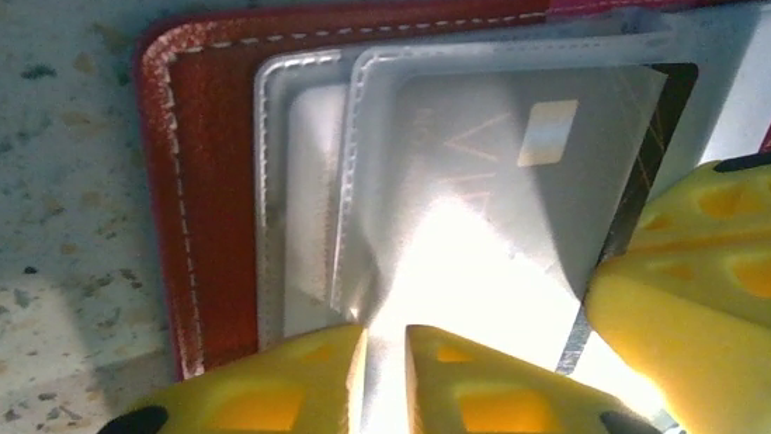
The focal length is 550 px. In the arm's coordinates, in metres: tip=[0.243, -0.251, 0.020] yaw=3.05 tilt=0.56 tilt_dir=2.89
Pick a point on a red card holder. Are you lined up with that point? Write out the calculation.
Red card holder: at (197, 65)
Spot straight below the gripper: (370, 338)
Offset right in the picture ≈ -0.019 m
Offset up in the picture ≈ 0.054 m
Picture right, in the arm's axes = (cos(yaw), sin(yaw)) = (cos(3.05), sin(3.05)) = (-0.996, 0.091)
Picture up, in the arm's axes = (-sin(yaw), cos(yaw)) = (-0.091, -0.996)
Move = offset right × picture right + offset up × picture up = -0.019 × (-0.996, 0.091) + 0.054 × (-0.091, -0.996) = (0.014, -0.056) m
Target = tip + move = (0.243, -0.251) + (0.014, -0.056) = (0.257, -0.307) m
Length of the move = √(0.014² + (-0.056)²) = 0.058 m
Lined up (within 0.02 m)? 0.058 ≥ 0.02, so no
